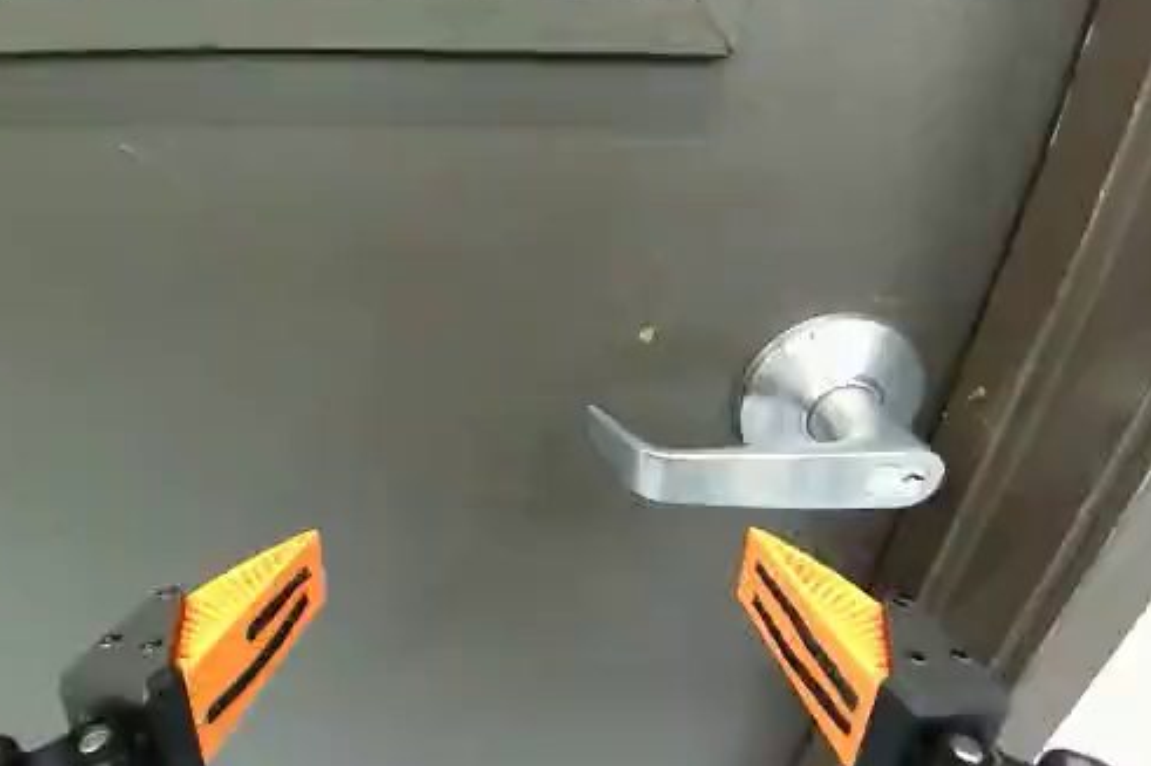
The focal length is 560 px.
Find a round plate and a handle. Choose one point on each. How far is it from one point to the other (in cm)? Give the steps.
Round plate: at (835, 350), depth ≈ 26.1 cm
Handle: at (831, 397), depth ≈ 26.4 cm
Difference in the image plane ≈ 2.2 cm
Depth difference = 26.4 - 26.1 = 0.3 cm
Straight-line distance = √(difference in the image plane² + depth difference²) = √(2.2² + 0.3²) = 2.2 cm
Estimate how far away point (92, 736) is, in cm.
10.1
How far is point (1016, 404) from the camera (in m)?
0.24
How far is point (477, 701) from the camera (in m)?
0.37
